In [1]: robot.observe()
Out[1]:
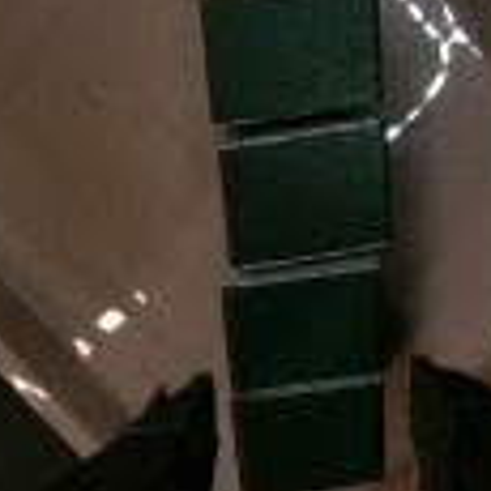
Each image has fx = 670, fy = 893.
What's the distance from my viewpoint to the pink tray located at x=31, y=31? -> ~0.186 meters
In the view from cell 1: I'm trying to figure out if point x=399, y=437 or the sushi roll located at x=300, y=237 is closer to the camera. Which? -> the sushi roll located at x=300, y=237
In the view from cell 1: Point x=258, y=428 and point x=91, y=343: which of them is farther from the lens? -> point x=91, y=343
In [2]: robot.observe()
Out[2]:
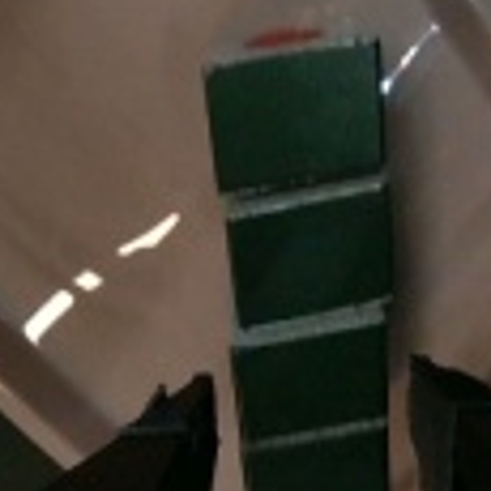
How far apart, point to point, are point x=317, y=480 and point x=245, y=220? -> ~0.058 meters
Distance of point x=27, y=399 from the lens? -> ~0.201 meters
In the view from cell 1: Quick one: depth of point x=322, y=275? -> ~0.165 meters
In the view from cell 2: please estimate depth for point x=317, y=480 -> ~0.178 meters
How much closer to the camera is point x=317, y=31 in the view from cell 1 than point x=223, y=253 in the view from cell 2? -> 0.041 meters
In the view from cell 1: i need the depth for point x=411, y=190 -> ~0.190 meters
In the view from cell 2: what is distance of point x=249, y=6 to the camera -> ~0.178 meters
